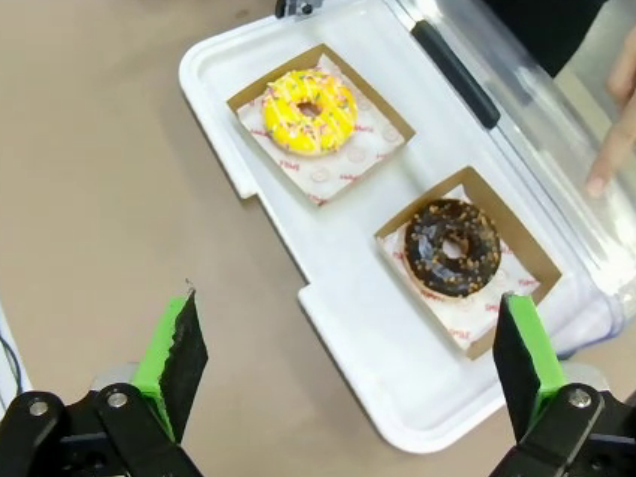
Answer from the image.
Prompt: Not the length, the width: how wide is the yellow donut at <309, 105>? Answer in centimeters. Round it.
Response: 9 cm, roughly.

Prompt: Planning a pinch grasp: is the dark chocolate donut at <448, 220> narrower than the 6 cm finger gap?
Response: No.

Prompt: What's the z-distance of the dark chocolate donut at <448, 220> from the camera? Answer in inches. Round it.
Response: I'd say 19 in.

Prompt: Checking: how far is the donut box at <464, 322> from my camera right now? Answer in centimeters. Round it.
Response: Somewhere near 48 cm.

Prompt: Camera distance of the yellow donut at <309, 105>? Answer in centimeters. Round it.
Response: Maybe 53 cm.

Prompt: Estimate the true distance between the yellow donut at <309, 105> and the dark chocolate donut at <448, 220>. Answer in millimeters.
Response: My estimate is 175 mm.

